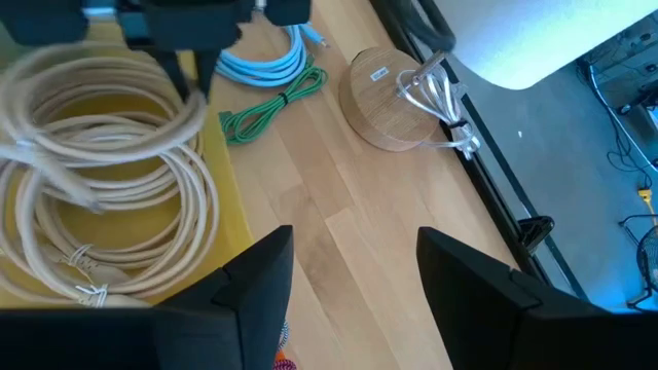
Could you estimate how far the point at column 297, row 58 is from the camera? 41.5 centimetres
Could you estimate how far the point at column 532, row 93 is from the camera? 224.3 centimetres
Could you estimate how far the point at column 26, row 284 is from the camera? 24.1 centimetres
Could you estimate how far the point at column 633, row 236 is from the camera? 223.3 centimetres
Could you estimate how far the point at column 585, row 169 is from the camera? 224.5 centimetres
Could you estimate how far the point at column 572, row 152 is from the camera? 222.9 centimetres
